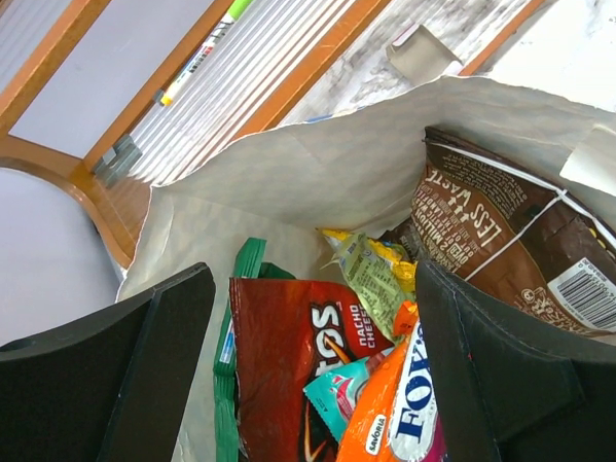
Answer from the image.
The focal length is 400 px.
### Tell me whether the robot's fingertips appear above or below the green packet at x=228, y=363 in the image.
The robot's fingertips appear above the green packet at x=228, y=363 in the image.

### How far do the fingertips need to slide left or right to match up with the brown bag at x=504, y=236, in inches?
Probably 4.6 inches right.

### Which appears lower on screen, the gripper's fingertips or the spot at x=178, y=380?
The spot at x=178, y=380 is lower in the image.

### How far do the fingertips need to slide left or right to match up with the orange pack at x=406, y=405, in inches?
Probably 2.1 inches right.

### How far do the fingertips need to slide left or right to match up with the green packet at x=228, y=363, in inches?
Probably 2.2 inches left.

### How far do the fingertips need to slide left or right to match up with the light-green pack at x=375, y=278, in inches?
Probably 1.8 inches right.

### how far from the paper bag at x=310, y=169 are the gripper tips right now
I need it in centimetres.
Something like 10.6 centimetres.

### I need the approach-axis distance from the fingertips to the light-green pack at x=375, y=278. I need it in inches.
Approx. 3.9 inches.

